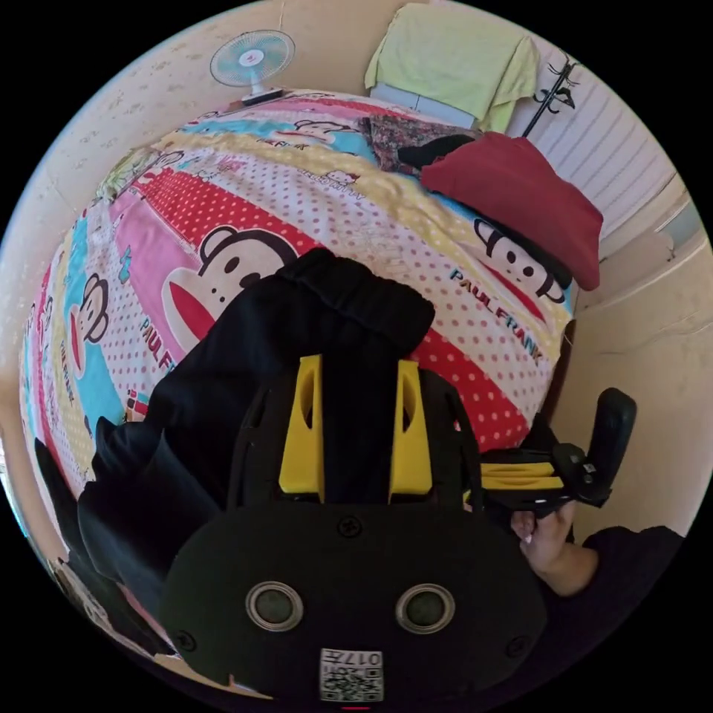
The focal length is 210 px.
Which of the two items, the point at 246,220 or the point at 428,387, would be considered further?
the point at 246,220

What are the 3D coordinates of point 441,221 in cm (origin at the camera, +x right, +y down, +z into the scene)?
(9.9, -17.4, 21.2)

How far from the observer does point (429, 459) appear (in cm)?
6.9

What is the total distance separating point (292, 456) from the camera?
2.70 inches

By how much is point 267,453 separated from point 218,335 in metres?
0.101

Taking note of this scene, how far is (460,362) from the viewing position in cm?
16.5

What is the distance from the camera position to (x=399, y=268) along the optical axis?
0.182 meters

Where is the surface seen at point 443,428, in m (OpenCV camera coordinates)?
(0.034, 0.027, 0.080)

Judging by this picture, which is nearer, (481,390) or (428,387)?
(428,387)

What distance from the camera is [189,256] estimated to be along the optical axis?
162 mm

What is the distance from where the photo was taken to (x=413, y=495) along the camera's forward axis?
60mm

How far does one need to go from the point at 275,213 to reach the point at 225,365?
0.576ft

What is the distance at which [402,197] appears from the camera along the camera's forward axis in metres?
0.216

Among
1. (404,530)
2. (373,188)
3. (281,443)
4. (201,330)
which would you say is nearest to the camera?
(404,530)

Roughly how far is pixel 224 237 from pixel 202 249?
0.028 meters

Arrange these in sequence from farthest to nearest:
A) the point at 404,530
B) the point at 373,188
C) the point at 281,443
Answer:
1. the point at 373,188
2. the point at 281,443
3. the point at 404,530

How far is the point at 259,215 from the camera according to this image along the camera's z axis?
18.1 centimetres

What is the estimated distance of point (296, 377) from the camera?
0.330 ft

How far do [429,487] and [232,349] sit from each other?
0.136 m

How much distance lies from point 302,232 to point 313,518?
221mm

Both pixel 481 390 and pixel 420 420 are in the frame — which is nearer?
pixel 420 420

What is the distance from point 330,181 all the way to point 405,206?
0.343 feet

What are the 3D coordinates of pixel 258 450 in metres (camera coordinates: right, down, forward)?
(-0.039, 0.033, 0.069)
